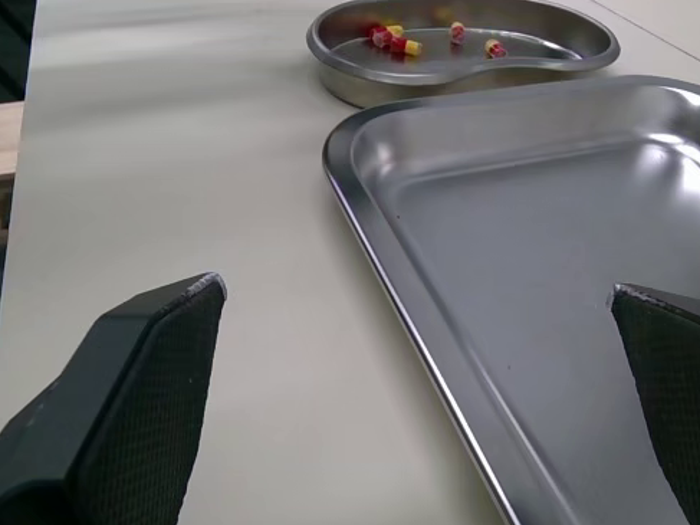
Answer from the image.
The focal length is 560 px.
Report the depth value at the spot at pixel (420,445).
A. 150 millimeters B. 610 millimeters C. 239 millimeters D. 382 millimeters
A
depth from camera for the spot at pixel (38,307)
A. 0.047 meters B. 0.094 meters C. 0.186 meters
C
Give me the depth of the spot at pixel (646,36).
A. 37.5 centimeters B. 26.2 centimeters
A
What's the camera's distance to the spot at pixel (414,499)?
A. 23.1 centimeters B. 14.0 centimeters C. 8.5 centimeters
B
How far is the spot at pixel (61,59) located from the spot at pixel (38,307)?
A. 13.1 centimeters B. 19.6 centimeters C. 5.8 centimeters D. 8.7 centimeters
B
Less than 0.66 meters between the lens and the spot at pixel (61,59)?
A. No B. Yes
B
